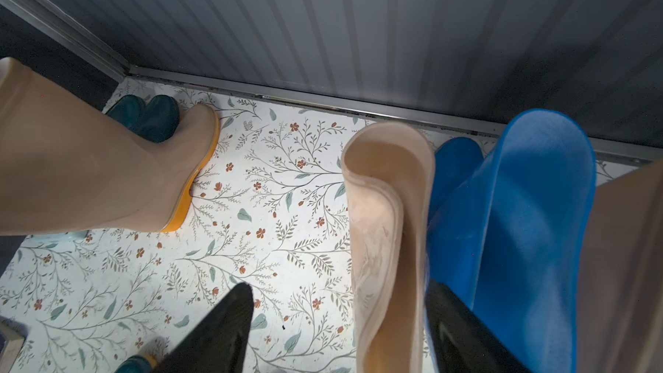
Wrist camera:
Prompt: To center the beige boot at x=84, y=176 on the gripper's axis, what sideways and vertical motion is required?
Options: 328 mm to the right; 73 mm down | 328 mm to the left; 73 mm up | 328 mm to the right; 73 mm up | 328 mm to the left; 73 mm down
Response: 328 mm to the left; 73 mm down

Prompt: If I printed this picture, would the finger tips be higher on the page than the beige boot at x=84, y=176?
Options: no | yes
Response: no

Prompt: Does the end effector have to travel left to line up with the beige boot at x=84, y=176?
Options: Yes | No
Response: Yes

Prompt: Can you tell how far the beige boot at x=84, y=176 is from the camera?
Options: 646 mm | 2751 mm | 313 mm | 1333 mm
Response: 313 mm

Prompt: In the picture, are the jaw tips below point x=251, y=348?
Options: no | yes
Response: no

